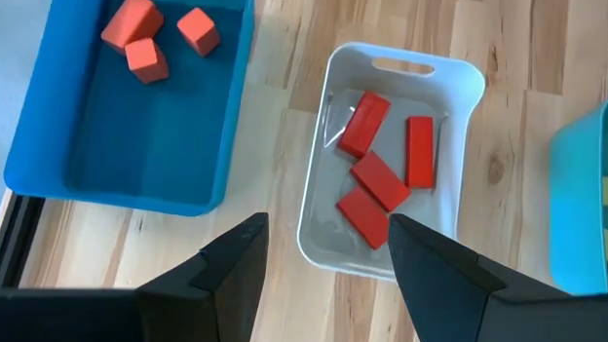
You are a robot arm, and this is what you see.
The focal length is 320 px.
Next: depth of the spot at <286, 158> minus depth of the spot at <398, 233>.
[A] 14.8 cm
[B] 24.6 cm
[B] 24.6 cm
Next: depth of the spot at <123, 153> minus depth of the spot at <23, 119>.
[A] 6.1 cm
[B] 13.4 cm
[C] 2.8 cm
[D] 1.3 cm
[A] 6.1 cm
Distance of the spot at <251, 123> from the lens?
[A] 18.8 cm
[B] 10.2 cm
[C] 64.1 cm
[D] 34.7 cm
[D] 34.7 cm
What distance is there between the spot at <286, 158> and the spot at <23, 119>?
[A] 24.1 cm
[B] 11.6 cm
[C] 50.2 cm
[A] 24.1 cm
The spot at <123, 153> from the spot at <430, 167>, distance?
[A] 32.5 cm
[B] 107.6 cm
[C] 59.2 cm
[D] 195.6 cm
[A] 32.5 cm
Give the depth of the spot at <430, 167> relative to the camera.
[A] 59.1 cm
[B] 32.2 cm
[B] 32.2 cm
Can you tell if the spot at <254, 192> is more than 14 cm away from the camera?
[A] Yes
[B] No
[A] Yes
